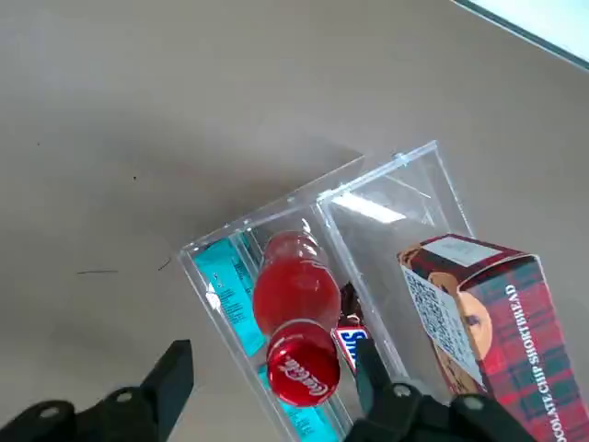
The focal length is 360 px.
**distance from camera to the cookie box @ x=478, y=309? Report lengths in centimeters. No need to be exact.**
16 centimeters

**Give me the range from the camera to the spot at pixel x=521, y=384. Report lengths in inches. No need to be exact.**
6 inches

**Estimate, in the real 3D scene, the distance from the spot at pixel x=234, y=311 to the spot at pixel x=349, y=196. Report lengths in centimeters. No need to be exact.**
17 centimeters

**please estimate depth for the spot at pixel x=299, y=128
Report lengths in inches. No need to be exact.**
15 inches

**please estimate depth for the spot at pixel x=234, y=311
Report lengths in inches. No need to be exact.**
14 inches

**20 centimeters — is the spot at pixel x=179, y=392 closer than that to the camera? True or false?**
true

